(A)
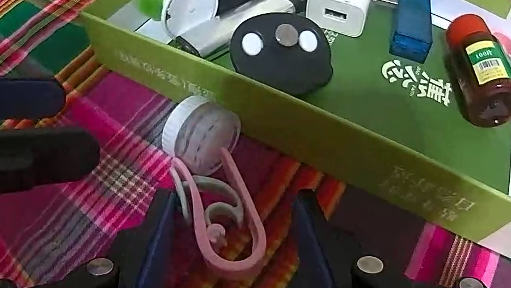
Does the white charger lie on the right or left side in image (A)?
Right.

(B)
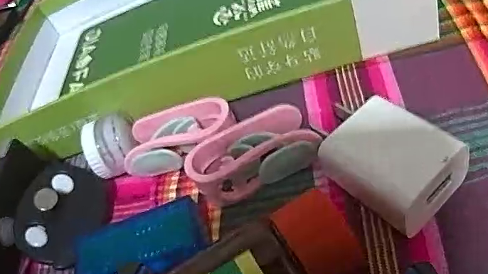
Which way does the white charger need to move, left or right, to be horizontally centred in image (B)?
Left.

